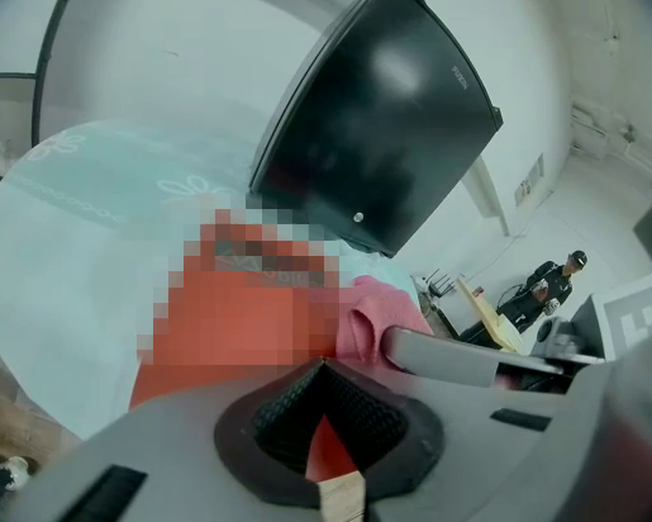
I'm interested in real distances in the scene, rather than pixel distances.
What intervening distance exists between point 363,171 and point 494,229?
7.519ft

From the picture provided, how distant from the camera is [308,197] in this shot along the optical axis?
0.324 meters

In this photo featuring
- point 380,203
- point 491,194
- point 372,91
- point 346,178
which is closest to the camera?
point 372,91

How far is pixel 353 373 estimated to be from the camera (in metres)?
0.084

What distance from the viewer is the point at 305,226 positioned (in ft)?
1.190

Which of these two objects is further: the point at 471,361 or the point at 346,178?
the point at 346,178

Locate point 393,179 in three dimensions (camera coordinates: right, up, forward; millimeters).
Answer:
(129, 157, 338)

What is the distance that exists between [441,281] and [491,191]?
3.518 ft

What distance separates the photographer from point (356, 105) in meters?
0.236

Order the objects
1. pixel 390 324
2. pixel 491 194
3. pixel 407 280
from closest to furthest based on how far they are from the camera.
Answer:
pixel 390 324 → pixel 407 280 → pixel 491 194

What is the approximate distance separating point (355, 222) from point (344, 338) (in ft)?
0.953

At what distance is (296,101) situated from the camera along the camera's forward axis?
22.2 cm

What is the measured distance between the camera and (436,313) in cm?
236.8

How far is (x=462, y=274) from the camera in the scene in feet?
6.920

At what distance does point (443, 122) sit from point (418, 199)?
16.7 cm

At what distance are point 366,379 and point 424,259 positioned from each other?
6.247 feet

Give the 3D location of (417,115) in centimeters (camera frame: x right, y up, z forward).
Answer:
(15.5, 24.7, 26.0)

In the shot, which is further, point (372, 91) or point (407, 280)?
point (407, 280)

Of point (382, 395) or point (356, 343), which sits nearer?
point (382, 395)

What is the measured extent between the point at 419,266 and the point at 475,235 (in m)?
0.712

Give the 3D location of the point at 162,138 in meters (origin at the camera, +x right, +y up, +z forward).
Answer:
(-0.392, 0.294, 0.325)

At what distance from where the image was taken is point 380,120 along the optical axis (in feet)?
0.847

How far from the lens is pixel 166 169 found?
0.258 meters
